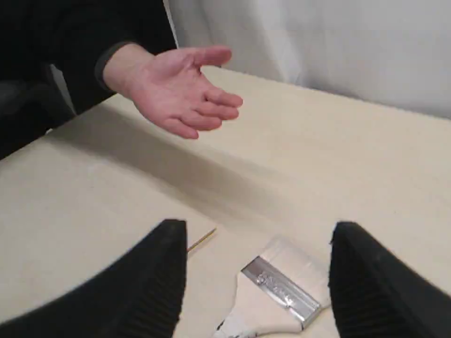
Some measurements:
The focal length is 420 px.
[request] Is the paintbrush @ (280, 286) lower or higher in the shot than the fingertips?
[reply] Lower.
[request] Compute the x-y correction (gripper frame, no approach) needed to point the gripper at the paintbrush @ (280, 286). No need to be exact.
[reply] Right: 3 centimetres, down: 23 centimetres.
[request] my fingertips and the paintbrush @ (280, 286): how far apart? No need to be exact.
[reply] Approximately 36 centimetres.
